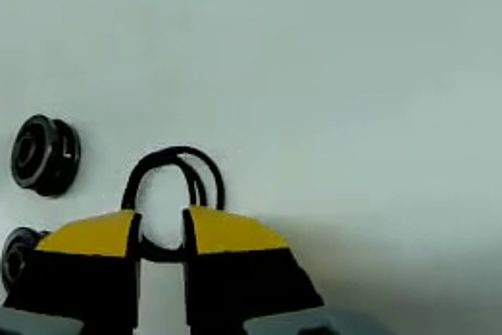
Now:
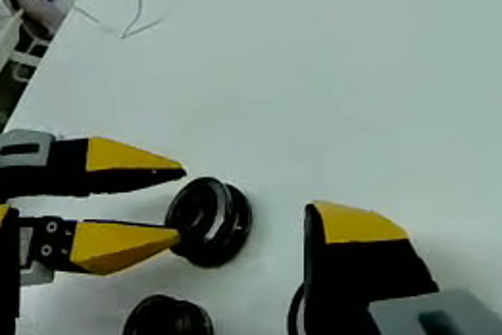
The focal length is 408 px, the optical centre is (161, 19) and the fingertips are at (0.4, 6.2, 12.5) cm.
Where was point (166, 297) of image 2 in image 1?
[28, 229]
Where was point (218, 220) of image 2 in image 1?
[47, 150]
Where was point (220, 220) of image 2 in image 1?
[49, 150]
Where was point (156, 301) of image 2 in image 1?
[20, 234]
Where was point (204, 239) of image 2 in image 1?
[38, 171]
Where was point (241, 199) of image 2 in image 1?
[66, 128]
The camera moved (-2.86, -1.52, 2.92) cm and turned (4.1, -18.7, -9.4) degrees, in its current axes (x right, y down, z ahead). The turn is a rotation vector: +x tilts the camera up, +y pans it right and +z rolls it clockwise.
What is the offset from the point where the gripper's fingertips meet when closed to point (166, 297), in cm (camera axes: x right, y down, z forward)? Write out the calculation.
Match in image 1: (28, 229)
Lens distortion: too large to triangulate
Depth ≈ 15.1 cm
Right of the camera ≈ 0.2 cm
Down from the camera ≈ 12.4 cm
From the fingertips = (right, down, depth) - fingertips = (0.2, 12.4, 15.1) - (0.4, 6.2, 12.5) = (-0.2, 6.2, 2.6) cm
Between the fingers? no
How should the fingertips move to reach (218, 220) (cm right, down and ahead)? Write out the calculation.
Match in image 1: (47, 150)
Lens distortion: too large to triangulate
Depth ≈ 16.1 cm
Right of the camera ≈ 2.5 cm
Down from the camera ≈ 8.7 cm
From the fingertips = (right, down, depth) - fingertips = (2.5, 8.7, 16.1) - (0.4, 6.2, 12.5) = (2.1, 2.5, 3.6) cm
Between the fingers? no
